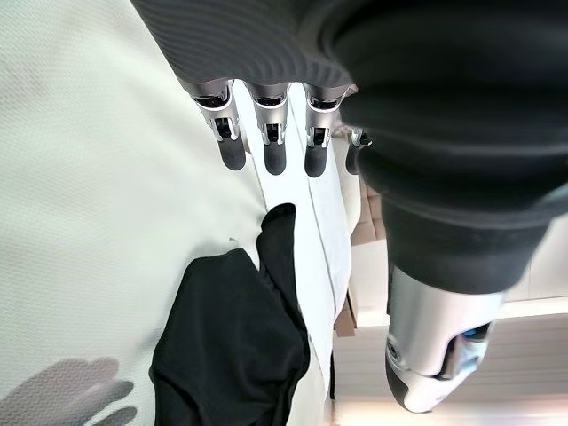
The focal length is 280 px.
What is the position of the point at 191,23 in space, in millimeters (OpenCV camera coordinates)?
(-24, -48, 66)

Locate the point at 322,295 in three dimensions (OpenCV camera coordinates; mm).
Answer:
(102, 217, 900)

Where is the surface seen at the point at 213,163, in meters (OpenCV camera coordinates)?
(-0.110, -0.092, 0.393)

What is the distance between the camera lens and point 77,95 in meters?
0.23

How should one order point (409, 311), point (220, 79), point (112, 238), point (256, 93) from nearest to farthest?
1. point (409, 311)
2. point (220, 79)
3. point (256, 93)
4. point (112, 238)

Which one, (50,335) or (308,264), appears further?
(308,264)

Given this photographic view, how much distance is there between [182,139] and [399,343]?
0.33 meters

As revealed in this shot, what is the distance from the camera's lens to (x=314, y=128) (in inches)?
5.93

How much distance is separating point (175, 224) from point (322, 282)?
2.219ft

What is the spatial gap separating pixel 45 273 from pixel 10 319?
36 millimetres

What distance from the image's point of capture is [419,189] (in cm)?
5.5

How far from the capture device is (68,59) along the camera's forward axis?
0.22 meters

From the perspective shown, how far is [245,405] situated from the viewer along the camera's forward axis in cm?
38.3

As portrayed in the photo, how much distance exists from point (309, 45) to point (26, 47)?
0.26 meters

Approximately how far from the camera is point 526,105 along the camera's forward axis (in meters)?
0.04

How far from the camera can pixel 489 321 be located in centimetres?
6.9

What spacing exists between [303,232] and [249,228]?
1.063 ft

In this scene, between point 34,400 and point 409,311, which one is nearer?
point 409,311

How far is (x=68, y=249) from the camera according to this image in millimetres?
218

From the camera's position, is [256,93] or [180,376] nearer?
[256,93]

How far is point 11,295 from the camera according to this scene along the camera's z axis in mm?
193

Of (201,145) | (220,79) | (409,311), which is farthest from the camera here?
(201,145)

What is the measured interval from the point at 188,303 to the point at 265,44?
0.985 ft
